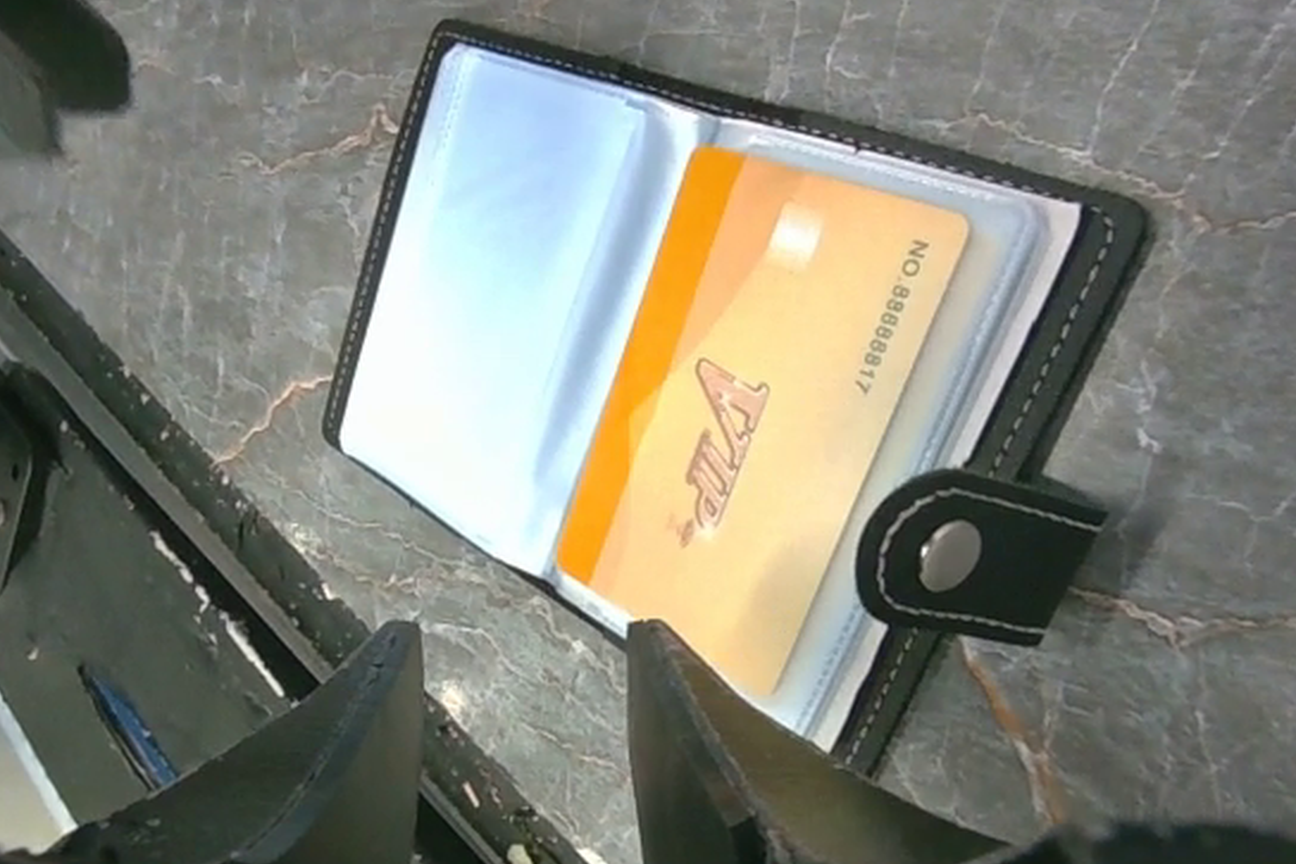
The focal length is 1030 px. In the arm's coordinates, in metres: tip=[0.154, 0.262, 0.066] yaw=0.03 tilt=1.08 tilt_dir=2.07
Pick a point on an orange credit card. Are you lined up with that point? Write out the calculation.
Orange credit card: pixel (801, 270)
Spot straight below the gripper: (703, 619)
Error right in the picture ≈ 0.022 m
Error up in the picture ≈ 0.059 m
Picture right, in the arm's axes = (cos(yaw), sin(yaw)) = (cos(0.03), sin(0.03)) = (1.000, 0.030)
Picture up, in the arm's axes = (-sin(yaw), cos(yaw)) = (-0.030, 1.000)
Move = error right × picture right + error up × picture up = 0.022 × (1.000, 0.030) + 0.059 × (-0.030, 1.000) = (0.020, 0.060) m
New position = tip + move = (0.154, 0.262) + (0.020, 0.060) = (0.174, 0.322) m
Distance to move = √(0.020² + 0.060²) = 0.063 m
Lined up (within 0.02 m)? 0.063 ≥ 0.02, so no
